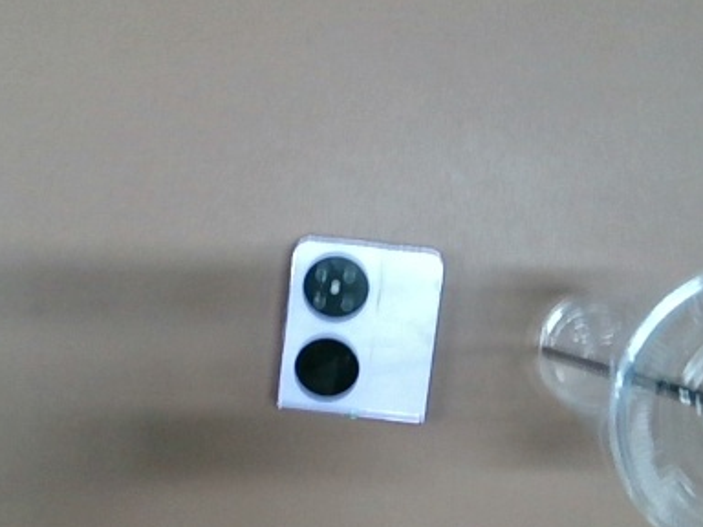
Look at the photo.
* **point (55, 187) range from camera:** 354 mm
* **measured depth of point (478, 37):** 364 mm
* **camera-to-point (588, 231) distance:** 368 mm
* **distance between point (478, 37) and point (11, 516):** 344 mm
